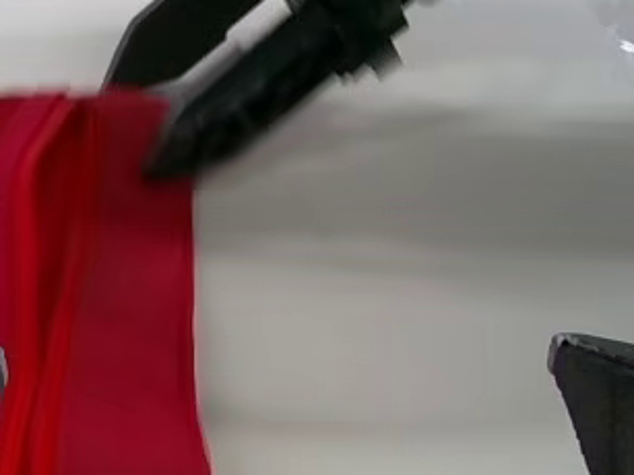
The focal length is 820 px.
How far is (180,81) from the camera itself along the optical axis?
0.285 m

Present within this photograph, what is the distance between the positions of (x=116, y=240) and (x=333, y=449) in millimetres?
89

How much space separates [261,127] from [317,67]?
2.4 cm

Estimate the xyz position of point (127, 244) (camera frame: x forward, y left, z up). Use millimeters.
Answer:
(226, 54, -2)

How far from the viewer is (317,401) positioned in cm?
19.1

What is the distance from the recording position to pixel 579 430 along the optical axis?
3.98 inches

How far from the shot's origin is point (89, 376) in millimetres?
187

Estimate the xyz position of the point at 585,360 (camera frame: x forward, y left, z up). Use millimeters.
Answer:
(99, -31, -15)

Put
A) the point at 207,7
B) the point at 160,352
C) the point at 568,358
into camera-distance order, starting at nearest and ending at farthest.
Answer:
1. the point at 568,358
2. the point at 160,352
3. the point at 207,7

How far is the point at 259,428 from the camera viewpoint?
0.602 ft

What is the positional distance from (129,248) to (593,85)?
0.190m

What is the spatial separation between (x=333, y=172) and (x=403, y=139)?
0.104 feet

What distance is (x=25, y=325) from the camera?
0.603ft

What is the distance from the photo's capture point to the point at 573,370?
0.337 feet

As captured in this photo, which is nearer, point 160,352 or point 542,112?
point 160,352

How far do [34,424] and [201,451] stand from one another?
0.038 metres

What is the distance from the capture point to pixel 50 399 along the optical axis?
17.7cm

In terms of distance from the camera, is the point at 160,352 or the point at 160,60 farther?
the point at 160,60

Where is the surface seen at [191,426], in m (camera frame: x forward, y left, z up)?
(0.181, 0.029, -0.044)

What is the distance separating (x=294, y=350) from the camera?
0.669 ft

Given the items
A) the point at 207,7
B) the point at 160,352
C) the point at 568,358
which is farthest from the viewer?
the point at 207,7

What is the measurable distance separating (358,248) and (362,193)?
0.088 ft
